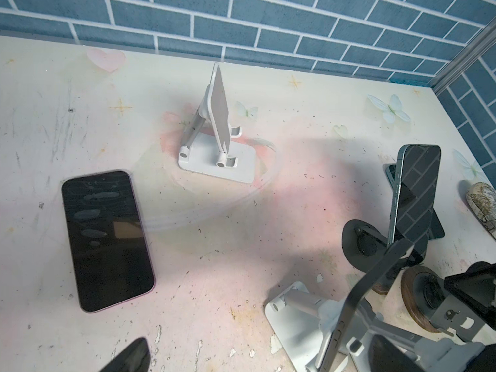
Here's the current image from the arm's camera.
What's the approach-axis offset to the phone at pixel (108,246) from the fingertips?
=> about 15.2cm
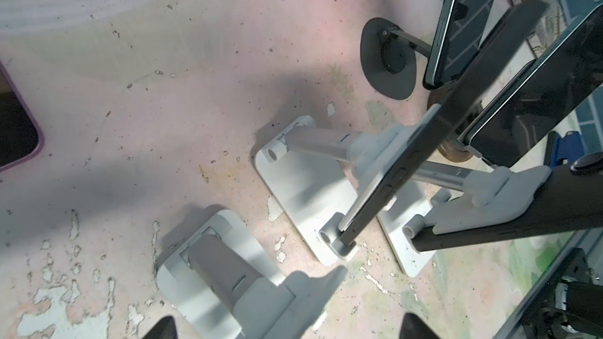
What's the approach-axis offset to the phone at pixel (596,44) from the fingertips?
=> about 20.7cm
